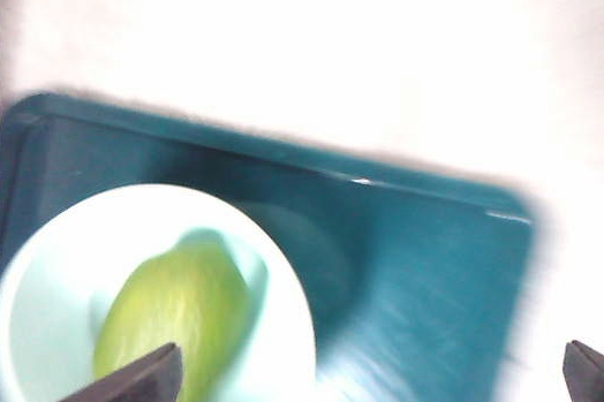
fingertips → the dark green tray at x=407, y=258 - 112 mm
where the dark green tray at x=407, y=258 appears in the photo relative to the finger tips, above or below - above
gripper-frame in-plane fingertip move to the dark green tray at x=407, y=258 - right by 15 mm, down by 23 mm
